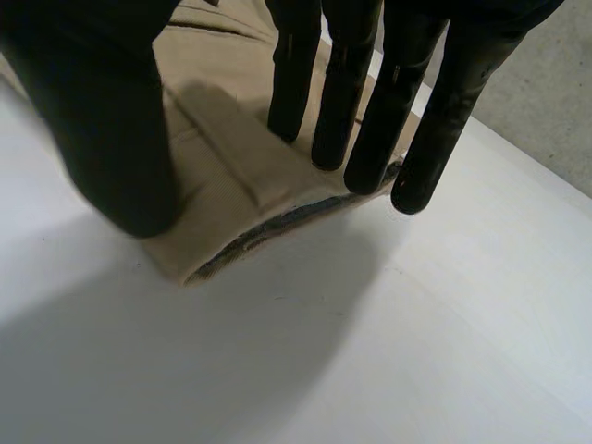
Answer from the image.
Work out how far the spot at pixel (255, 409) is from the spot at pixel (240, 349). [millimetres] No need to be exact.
19

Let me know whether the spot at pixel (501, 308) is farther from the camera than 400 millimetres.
No

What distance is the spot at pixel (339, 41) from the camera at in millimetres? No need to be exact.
127

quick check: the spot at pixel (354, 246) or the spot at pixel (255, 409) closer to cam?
spot at pixel (255, 409)

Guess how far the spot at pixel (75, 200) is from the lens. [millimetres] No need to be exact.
126

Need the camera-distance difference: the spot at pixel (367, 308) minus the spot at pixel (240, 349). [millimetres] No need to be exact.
51

